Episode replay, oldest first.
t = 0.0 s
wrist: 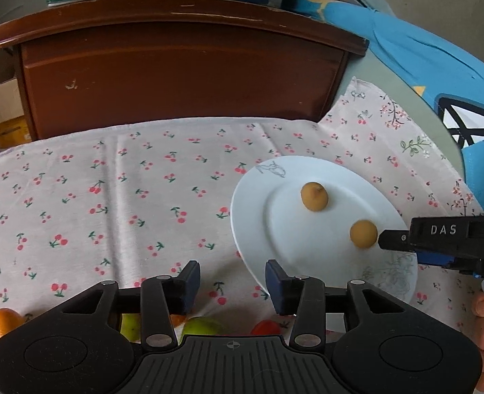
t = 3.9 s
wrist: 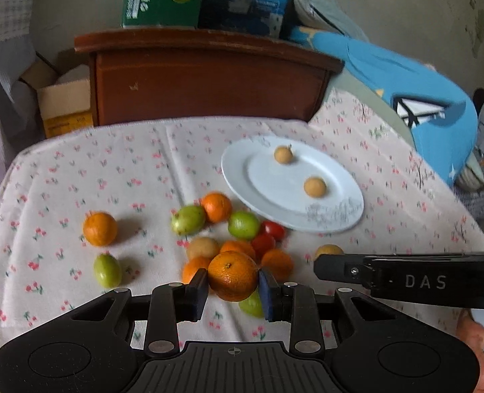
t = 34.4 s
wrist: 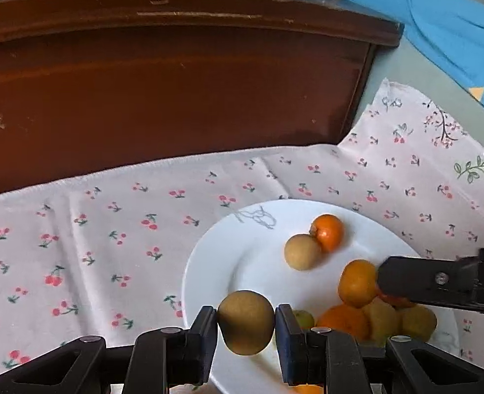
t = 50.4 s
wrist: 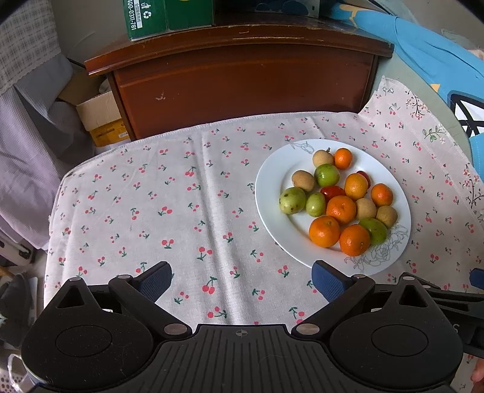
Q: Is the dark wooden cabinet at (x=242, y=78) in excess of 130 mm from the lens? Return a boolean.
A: true
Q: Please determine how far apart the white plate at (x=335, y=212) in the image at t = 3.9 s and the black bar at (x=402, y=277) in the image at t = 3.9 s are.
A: 206 mm
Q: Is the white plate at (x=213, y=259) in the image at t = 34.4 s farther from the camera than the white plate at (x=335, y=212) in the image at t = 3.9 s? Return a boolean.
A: false
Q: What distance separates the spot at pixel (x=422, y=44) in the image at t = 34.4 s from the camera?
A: 335 mm
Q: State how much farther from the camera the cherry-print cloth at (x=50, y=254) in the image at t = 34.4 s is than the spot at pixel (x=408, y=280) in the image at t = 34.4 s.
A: 88 mm
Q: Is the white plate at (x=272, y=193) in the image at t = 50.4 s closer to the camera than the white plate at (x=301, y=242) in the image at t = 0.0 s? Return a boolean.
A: false
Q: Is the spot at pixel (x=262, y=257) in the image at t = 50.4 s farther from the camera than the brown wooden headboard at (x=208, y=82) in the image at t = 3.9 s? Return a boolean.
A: false
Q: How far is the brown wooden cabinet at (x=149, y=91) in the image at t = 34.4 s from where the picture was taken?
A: 290 mm
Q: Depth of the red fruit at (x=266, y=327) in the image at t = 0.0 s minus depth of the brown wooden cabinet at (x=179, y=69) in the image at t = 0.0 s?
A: -101 mm
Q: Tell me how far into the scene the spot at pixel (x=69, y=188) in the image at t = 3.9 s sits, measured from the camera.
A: 251 mm
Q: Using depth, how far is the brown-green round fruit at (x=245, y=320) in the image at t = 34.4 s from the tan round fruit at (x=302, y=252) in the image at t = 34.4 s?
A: 125 mm
